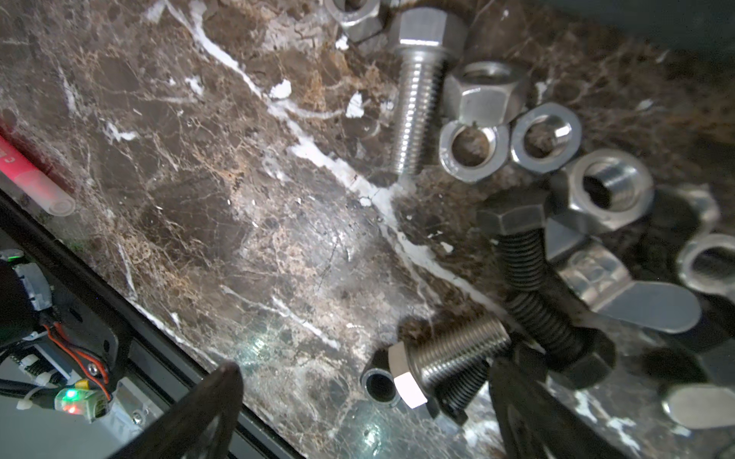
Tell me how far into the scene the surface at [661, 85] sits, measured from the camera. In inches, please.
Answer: ~3.4 in
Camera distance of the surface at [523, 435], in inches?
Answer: ~3.1 in
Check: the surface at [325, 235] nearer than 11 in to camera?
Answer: Yes
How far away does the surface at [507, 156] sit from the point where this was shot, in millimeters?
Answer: ~94 mm
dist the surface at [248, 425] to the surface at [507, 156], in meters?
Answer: ~0.216 m
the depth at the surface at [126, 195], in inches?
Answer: ~6.8 in
